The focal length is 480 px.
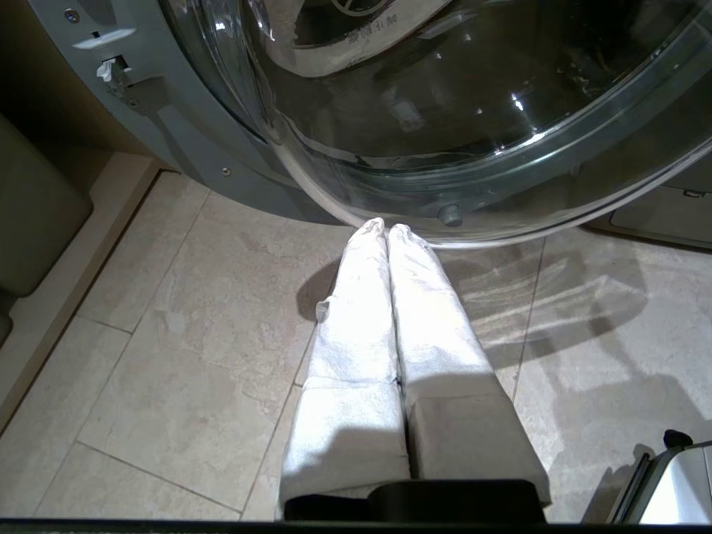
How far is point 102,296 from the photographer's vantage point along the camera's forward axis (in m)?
0.93

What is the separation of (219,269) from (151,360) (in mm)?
202

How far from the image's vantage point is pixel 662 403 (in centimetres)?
69.2

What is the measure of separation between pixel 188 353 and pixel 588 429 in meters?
0.65

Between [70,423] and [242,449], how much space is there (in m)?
0.32

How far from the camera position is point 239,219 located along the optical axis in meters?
0.96

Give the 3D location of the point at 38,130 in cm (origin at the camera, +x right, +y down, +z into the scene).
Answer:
(-72.5, -31.1, 107.8)

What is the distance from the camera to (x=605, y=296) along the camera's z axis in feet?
2.53

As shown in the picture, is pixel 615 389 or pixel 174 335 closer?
pixel 615 389

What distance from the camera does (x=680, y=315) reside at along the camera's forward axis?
741mm

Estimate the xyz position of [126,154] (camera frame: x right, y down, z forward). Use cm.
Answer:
(-49.0, -23.8, 101.4)

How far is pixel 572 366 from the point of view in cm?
73.2

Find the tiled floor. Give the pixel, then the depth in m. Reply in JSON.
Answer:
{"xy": [201, 355], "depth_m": 0.841}

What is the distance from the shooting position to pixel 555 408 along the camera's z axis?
0.71 meters

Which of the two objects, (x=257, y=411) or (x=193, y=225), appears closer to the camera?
(x=257, y=411)

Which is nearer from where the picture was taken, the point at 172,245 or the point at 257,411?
the point at 257,411

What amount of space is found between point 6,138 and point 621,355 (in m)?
1.04

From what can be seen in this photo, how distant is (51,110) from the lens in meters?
0.99
